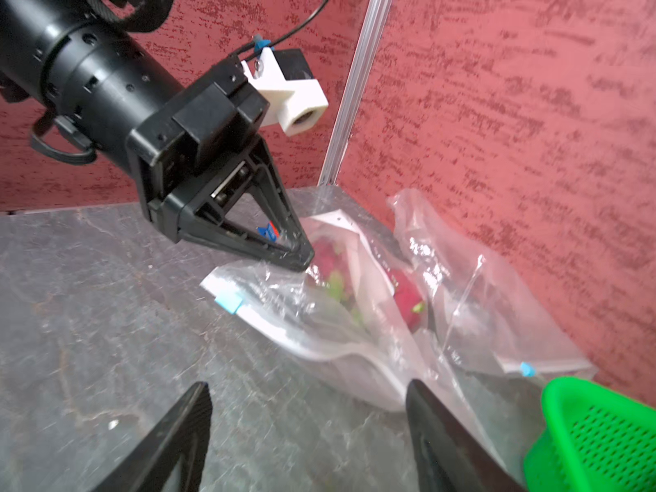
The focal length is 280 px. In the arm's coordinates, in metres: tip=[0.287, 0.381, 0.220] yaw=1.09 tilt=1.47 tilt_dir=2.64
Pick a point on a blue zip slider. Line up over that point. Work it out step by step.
Blue zip slider: at (228, 302)
Where the gripper would land: below the picture
Offset right in the picture ≈ -0.042 m
Offset up in the picture ≈ 0.070 m
Picture right, in the arm's axes = (cos(yaw), sin(yaw)) = (cos(1.09), sin(1.09)) = (0.462, 0.887)
Picture up, in the arm's axes = (-sin(yaw), cos(yaw)) = (-0.887, 0.462)
Move = offset right × picture right + offset up × picture up = -0.042 × (0.462, 0.887) + 0.070 × (-0.887, 0.462) = (-0.081, -0.005) m
New position = tip + move = (0.287, 0.381) + (-0.081, -0.005) = (0.206, 0.376) m
Distance to move = √((-0.081)² + (-0.005)²) = 0.081 m
Lined up to begin with (within 0.02 m)? 0.081 ≥ 0.02, so no
